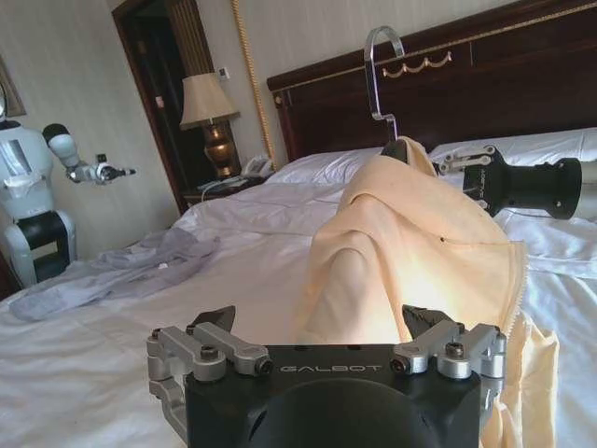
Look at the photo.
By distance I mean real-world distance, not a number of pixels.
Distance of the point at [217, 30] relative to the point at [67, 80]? ~1.48 m
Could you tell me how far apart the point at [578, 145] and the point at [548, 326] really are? ~0.97 m
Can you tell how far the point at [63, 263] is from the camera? ~1.97 m
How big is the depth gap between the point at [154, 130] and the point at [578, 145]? ~2.33 m
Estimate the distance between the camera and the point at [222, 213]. ~1.61 m
